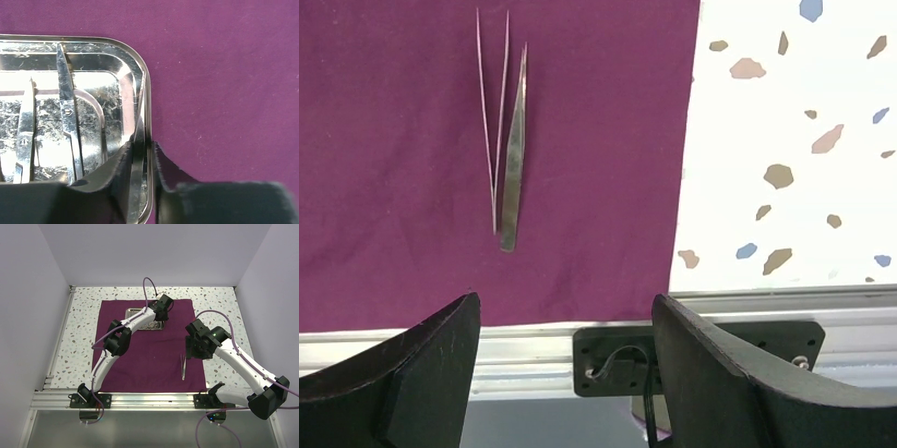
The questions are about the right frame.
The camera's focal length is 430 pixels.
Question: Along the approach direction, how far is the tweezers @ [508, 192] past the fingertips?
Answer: The approach-axis offset between the TCP and the tweezers @ [508, 192] is 12.0 cm.

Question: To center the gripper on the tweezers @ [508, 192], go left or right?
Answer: The lateral correction needed for the tweezers @ [508, 192] is to the left.

